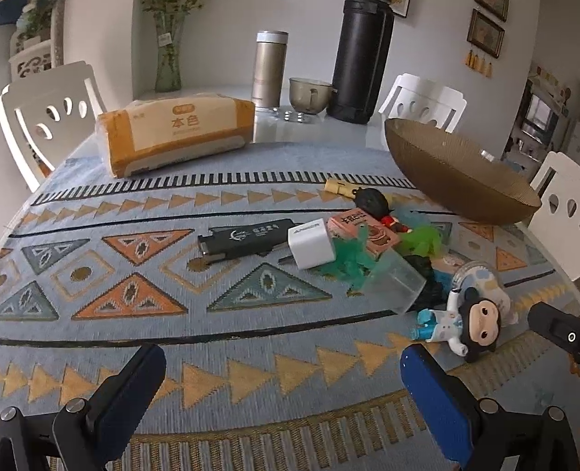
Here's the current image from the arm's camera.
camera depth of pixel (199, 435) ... 109 mm
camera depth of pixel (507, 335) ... 183 mm
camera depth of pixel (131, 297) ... 169 mm
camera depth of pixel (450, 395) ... 66 mm
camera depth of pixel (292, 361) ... 152 mm
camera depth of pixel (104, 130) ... 244 mm
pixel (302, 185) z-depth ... 323 mm
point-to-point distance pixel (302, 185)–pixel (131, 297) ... 221 mm
